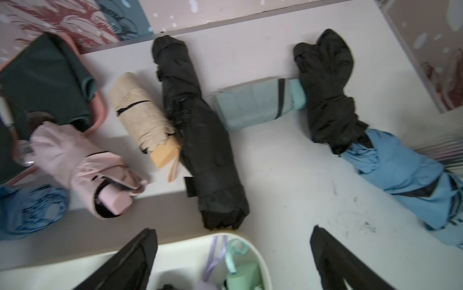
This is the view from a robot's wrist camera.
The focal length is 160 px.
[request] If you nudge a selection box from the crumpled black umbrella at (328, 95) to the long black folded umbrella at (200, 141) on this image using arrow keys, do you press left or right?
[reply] left
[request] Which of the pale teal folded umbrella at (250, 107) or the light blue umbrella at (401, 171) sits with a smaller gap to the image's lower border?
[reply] the light blue umbrella
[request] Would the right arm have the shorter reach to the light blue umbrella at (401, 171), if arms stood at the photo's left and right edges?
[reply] yes
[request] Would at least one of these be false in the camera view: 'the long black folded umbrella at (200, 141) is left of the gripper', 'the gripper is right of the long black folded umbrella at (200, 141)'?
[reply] no
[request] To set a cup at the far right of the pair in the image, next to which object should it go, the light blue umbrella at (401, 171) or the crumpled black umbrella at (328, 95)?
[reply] the light blue umbrella
